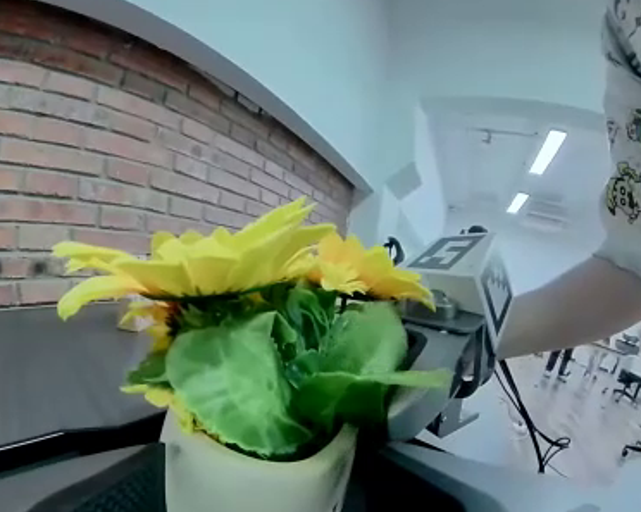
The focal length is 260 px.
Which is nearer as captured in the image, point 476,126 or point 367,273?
point 367,273

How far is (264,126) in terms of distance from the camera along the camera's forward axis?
0.93 metres

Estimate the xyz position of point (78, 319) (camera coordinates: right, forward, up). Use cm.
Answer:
(-43.7, 34.0, -9.3)

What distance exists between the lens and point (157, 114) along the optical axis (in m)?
0.57

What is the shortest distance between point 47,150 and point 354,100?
125.4cm

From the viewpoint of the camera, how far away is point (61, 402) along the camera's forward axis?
0.460ft

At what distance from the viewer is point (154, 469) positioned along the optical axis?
42 mm

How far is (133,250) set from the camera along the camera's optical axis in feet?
1.78

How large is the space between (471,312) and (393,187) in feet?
5.53

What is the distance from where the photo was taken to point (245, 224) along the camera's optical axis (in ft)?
2.95

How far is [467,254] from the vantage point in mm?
196

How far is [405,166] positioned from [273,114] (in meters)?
0.97

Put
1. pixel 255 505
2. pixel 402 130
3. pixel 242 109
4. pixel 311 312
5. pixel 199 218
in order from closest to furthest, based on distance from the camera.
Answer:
pixel 255 505
pixel 311 312
pixel 199 218
pixel 242 109
pixel 402 130

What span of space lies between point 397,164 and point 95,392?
5.683 feet

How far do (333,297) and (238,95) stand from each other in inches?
35.99

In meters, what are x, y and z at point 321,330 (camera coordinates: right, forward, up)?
(0.001, 0.078, -0.022)

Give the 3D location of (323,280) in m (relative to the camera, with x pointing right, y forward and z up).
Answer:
(0.001, 0.085, -0.008)

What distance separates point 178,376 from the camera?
5.4 cm

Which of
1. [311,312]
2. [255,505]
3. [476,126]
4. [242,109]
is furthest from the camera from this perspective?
[476,126]

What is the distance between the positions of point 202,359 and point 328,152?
121.6 cm

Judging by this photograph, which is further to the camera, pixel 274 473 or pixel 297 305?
pixel 297 305

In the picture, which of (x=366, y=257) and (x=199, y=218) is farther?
(x=199, y=218)

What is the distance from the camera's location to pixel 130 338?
12.88 inches
